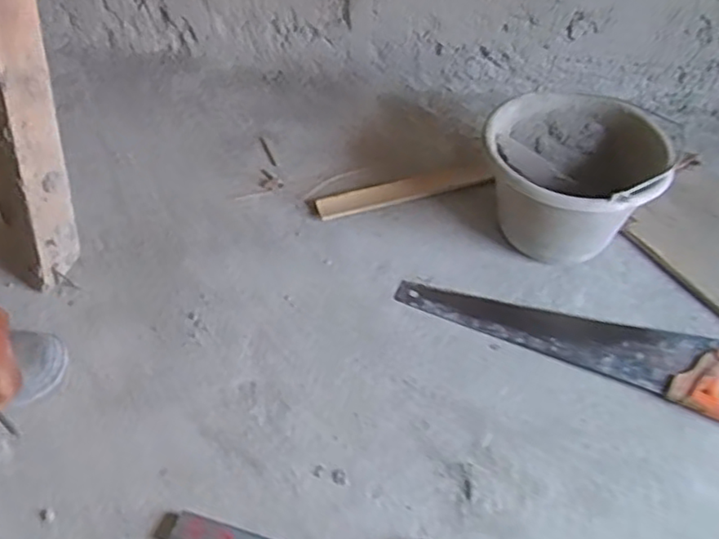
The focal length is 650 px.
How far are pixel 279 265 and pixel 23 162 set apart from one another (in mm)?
337

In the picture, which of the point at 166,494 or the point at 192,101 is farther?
the point at 192,101

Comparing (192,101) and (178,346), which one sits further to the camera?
(192,101)

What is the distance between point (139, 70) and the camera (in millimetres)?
1162

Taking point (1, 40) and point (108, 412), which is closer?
point (1, 40)

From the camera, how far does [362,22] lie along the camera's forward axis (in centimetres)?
105.7

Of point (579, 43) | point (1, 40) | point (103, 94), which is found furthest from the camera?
point (103, 94)

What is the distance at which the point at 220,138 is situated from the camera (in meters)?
1.074

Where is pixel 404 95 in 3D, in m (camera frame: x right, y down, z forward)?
(0.078, -0.303, 1.126)

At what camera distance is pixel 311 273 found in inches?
35.86

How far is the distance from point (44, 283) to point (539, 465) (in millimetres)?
663

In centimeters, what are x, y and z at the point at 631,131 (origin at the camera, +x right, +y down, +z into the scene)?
(37.8, -19.2, 88.9)

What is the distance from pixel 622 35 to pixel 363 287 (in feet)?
1.876

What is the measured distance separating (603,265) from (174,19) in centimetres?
80.5

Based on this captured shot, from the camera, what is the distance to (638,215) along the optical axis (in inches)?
36.81

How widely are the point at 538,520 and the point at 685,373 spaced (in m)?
0.265

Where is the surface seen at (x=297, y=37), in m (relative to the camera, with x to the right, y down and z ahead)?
(-0.104, -0.391, 1.095)

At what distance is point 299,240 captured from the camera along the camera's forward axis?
3.108ft

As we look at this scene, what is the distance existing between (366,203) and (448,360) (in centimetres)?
28.7

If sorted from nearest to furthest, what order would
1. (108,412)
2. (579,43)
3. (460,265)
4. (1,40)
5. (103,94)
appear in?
(1,40)
(108,412)
(460,265)
(579,43)
(103,94)

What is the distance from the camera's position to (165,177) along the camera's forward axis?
1.021 metres

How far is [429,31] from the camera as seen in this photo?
104.8 cm

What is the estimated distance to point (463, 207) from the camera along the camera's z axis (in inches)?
38.67
